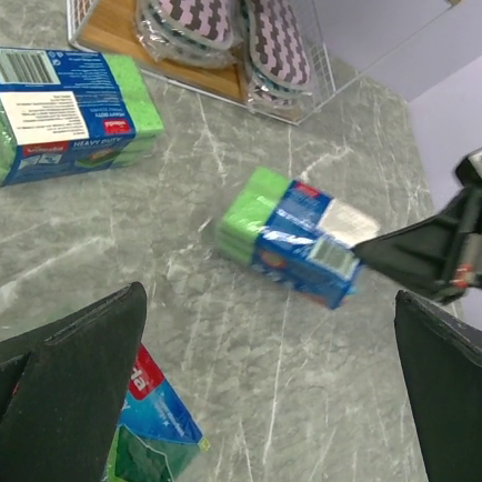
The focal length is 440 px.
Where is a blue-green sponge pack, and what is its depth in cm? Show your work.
Position in the image: (49, 113)
Endpoints: (53, 50), (71, 174)
Size in pixels = sqrt((71 - 53)^2 + (174 - 50)^2) = 125 px
Real size ≈ 9.2 cm
Distance = focal length * real size / size in pixels = 440 * 9.2 / 125 = 32.4 cm
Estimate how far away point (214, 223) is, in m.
0.455
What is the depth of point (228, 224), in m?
0.373
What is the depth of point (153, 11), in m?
0.423
